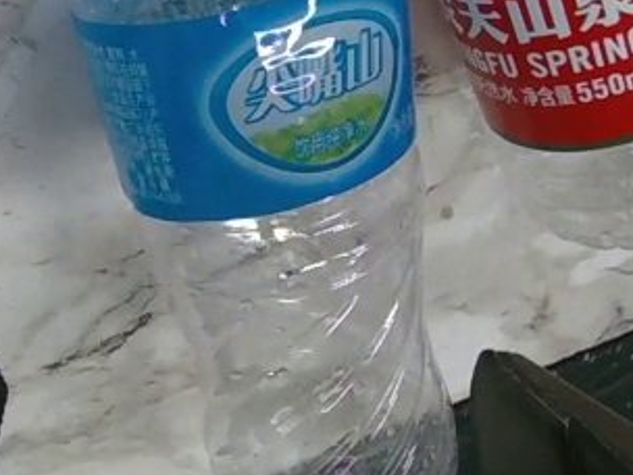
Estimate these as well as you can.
Between pixel (x=211, y=209) and pixel (x=1, y=46), the one more in the foreground is pixel (x=211, y=209).
Relative to the camera, pixel (x=300, y=159) sits at a depth of 6.4 inches.
Pixel (x=215, y=326) sits 7.4 inches from the camera.
Pixel (x=257, y=340) has a depth from the camera of 7.3 inches.
The z-distance from the camera to pixel (x=479, y=5) is 7.3 inches.
The estimated depth of pixel (x=579, y=115) from the camera is 7.5 inches.
The distance of pixel (x=215, y=326) from pixel (x=1, y=46) is about 3.0 inches.
